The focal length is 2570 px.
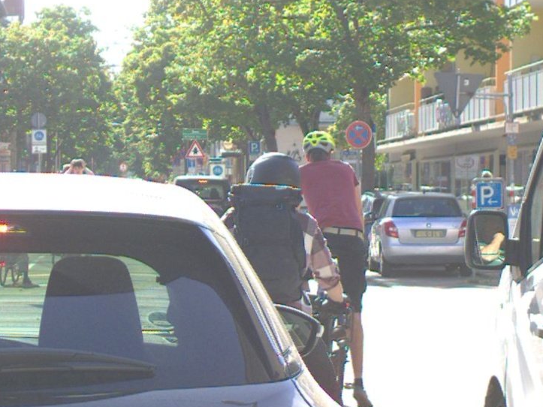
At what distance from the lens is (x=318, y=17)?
2380 inches

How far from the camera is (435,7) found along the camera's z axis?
53880 millimetres

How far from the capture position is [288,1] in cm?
5798

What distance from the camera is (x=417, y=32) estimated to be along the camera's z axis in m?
57.6

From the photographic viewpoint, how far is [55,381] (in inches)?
185

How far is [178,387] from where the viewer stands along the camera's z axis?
4644 mm

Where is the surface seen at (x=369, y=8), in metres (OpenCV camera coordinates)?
(2.11, -4.17, 55.72)

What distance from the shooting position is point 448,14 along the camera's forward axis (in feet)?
176

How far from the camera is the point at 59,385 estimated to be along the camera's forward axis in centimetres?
460

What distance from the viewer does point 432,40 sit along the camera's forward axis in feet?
189
